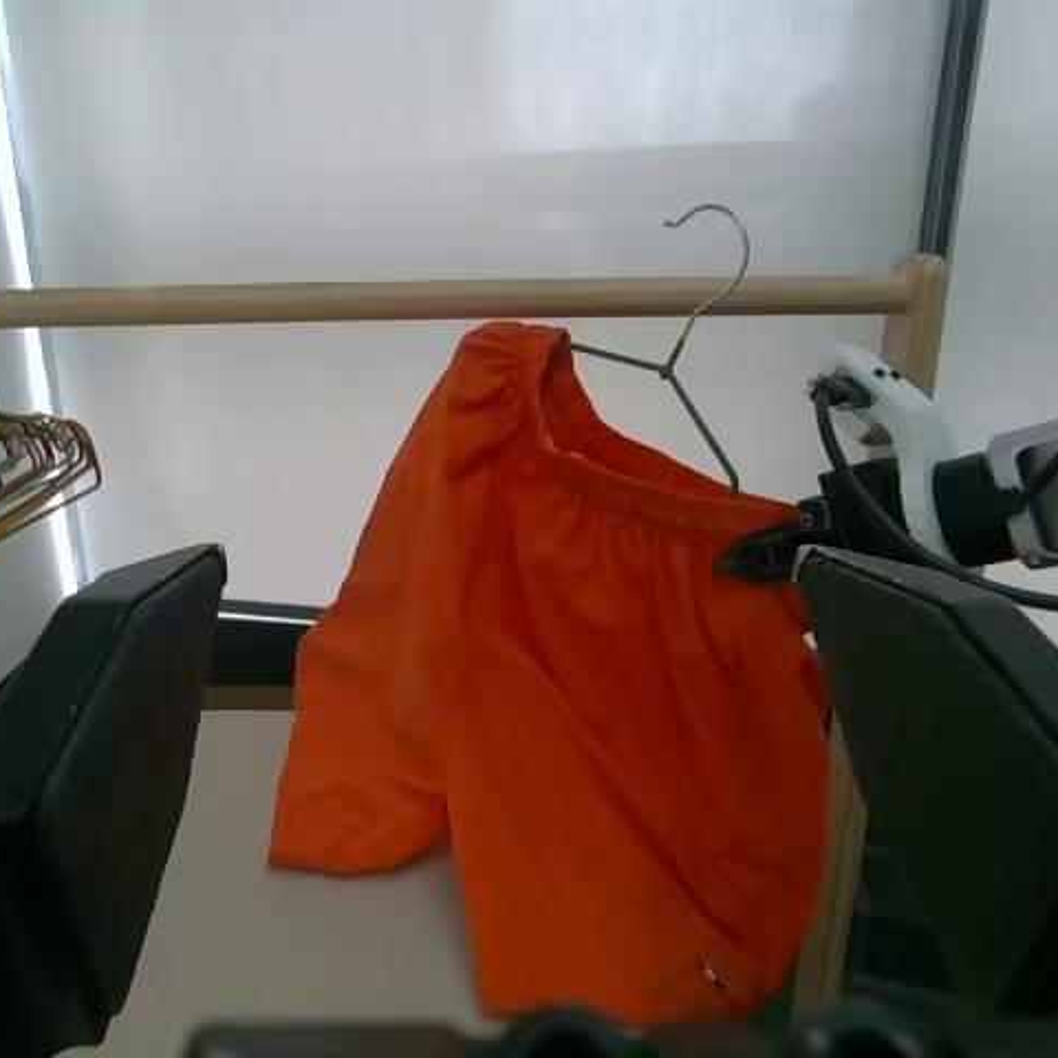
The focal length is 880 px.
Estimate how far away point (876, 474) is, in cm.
39.8
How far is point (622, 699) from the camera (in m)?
0.532
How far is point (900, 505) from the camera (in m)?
0.390
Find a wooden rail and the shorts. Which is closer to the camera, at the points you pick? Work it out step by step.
Wooden rail: at (389, 298), depth ≈ 68.0 cm
Shorts: at (563, 662), depth ≈ 54.1 cm
Depths: 54.1 < 68.0
Closer to the camera: shorts
